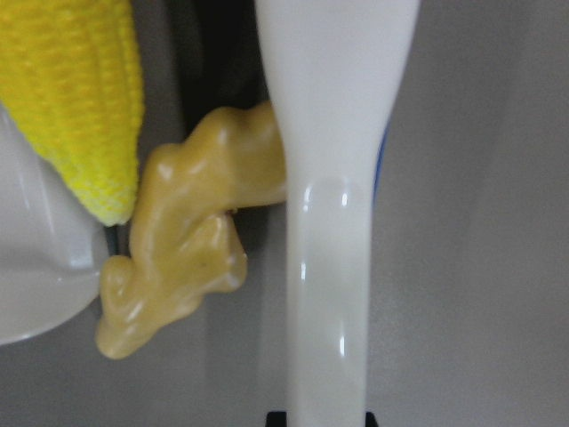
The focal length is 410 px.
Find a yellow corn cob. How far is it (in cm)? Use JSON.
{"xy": [72, 76], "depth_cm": 10.4}
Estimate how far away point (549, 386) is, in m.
0.23
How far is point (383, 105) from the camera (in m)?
0.09
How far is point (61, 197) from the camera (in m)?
0.15
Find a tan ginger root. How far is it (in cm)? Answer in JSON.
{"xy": [187, 251], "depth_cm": 14.5}
